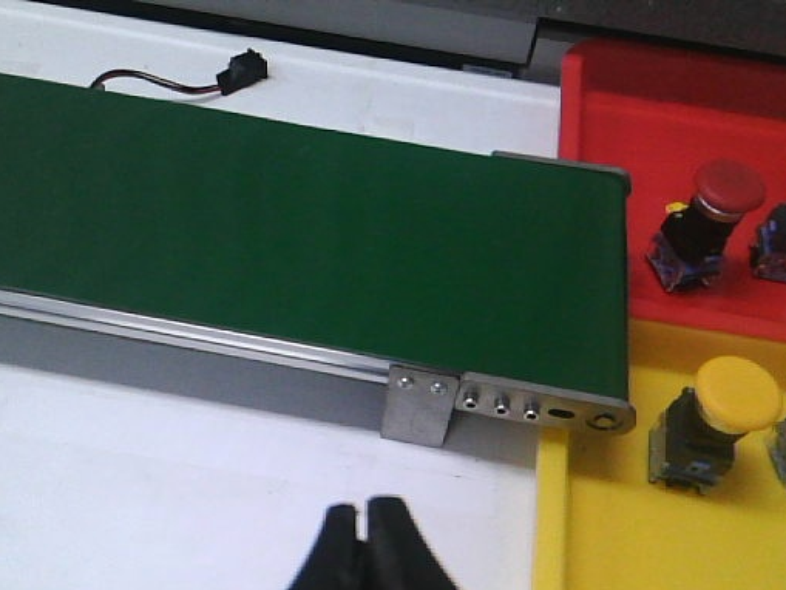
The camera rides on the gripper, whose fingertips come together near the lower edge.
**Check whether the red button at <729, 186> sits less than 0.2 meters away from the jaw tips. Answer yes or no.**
No

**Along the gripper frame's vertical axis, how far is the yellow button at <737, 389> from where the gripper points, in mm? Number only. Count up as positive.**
-64

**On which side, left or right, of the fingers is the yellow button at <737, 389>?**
right

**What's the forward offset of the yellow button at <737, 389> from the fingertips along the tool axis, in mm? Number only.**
217

